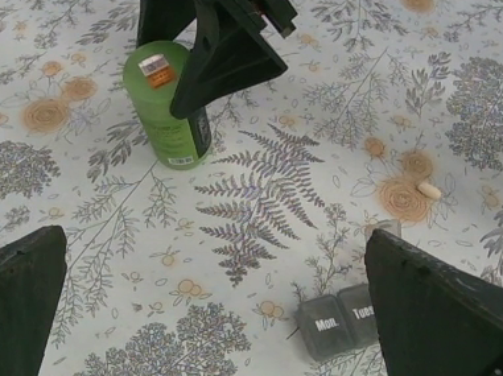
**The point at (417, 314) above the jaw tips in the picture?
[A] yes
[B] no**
B

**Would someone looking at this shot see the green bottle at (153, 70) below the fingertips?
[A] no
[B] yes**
A

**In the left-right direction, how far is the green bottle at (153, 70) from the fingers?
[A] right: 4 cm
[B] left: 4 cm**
B

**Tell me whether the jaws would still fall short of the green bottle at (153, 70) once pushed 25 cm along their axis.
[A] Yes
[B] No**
B

